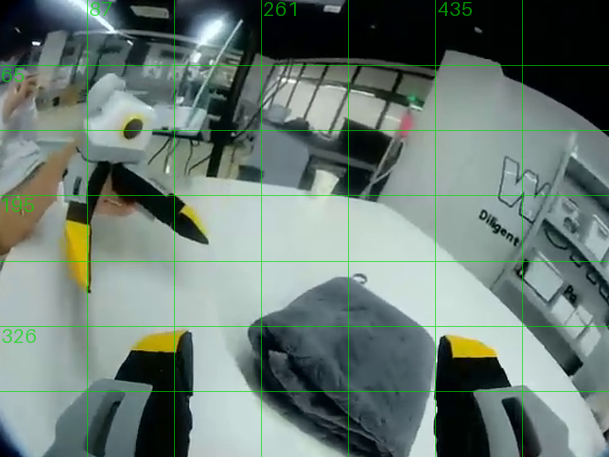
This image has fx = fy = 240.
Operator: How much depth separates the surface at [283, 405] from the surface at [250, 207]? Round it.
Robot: 33 cm
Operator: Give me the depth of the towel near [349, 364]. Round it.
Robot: 18 cm
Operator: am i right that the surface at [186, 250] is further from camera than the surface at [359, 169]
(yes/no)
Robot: no
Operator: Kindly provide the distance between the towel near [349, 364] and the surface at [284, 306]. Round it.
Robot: 14 cm
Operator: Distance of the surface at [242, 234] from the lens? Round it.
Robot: 41 cm
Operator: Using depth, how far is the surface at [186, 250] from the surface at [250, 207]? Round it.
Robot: 22 cm
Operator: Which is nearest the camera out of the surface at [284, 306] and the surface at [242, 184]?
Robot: the surface at [284, 306]
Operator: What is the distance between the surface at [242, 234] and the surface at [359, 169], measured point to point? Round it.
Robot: 250 cm
